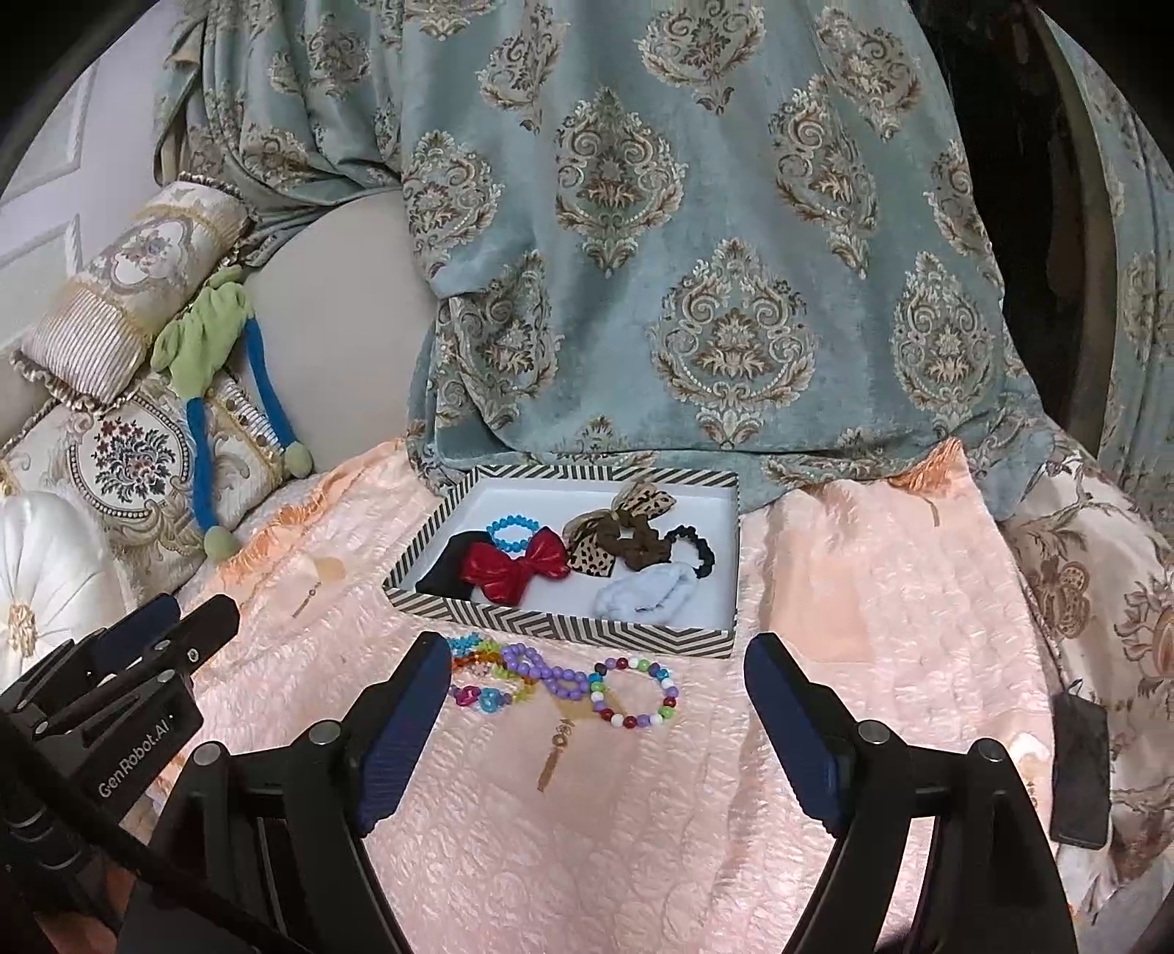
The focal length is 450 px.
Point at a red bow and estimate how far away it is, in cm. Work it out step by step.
Location: (503, 577)
Endpoints: (463, 580), (567, 558)
Apparent size = sqrt((567 - 463)**2 + (580 - 558)**2) = 106 px
Actual size ~ 10.5 cm
Depth = focal length * actual size / apparent size = 450 * 10.5 / 106 = 44.6 cm
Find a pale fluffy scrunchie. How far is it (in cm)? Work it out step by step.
Location: (650, 597)
Endpoints: (597, 593), (692, 593)
Apparent size = 692 - 597 = 95 px
Actual size ~ 8.0 cm
Depth = focal length * actual size / apparent size = 450 * 8.0 / 95 = 37.9 cm
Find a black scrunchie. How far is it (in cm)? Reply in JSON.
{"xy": [703, 571], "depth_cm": 41.5}
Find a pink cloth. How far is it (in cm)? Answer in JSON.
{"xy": [658, 839], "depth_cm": 22.6}
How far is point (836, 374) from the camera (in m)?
0.48
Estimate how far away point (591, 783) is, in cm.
26.7
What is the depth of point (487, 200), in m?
0.52
